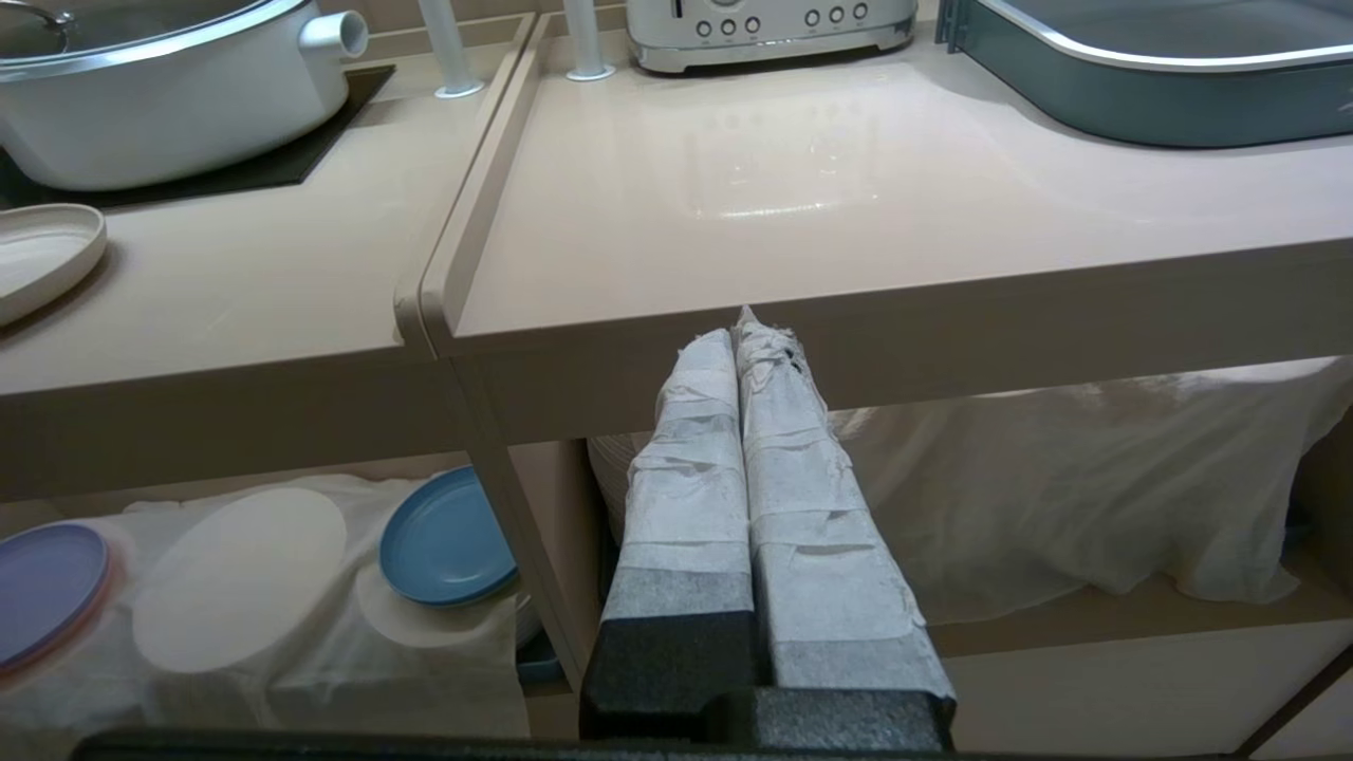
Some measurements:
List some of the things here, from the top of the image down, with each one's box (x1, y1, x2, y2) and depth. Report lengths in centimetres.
1. white pot: [0, 0, 368, 191], 62.0 cm
2. gray roasting pan: [937, 0, 1353, 148], 44.9 cm
3. black induction cooktop: [0, 66, 395, 210], 64.5 cm
4. white plate: [0, 204, 107, 326], 55.9 cm
5. white plastic sheet: [589, 357, 1353, 624], 68.2 cm
6. blue plate: [379, 466, 517, 606], 79.0 cm
7. white plastic sheet: [0, 476, 529, 761], 72.6 cm
8. white plate: [132, 487, 347, 673], 79.4 cm
9. purple plate: [0, 524, 109, 669], 82.8 cm

